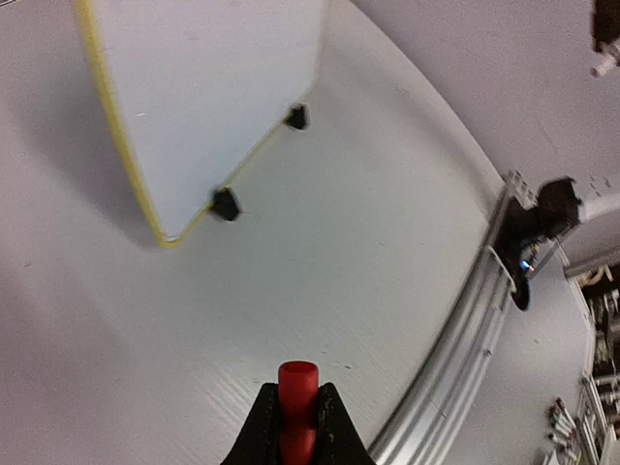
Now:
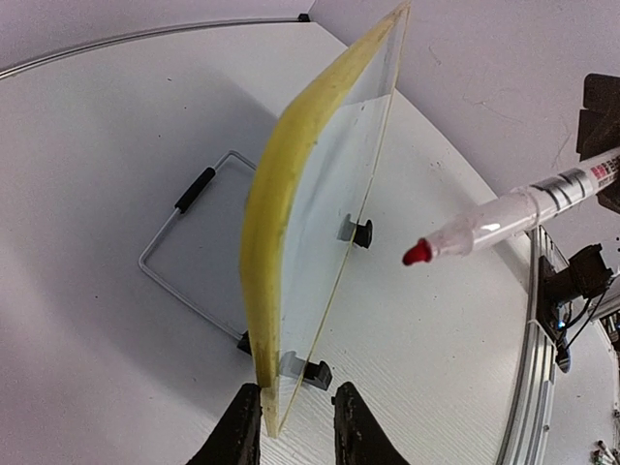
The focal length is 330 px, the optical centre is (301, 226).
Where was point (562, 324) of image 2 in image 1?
[524, 263]
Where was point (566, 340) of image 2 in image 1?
[526, 278]
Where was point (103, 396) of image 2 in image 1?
[57, 200]
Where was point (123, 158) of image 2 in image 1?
hidden
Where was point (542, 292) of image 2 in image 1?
[505, 227]
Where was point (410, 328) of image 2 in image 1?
[336, 204]
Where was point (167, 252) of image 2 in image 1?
hidden
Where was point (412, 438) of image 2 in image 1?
[320, 301]
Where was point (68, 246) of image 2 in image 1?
[58, 101]
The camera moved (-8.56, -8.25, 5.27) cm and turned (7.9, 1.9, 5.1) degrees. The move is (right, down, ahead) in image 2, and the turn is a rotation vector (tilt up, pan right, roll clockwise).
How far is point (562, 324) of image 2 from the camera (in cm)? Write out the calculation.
Same point in image 1: (524, 263)
Lens distortion: too large to triangulate
Depth: about 46.7 cm
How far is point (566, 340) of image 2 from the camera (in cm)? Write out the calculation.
Same point in image 1: (526, 278)
Lens distortion: too large to triangulate
Depth: about 46.8 cm
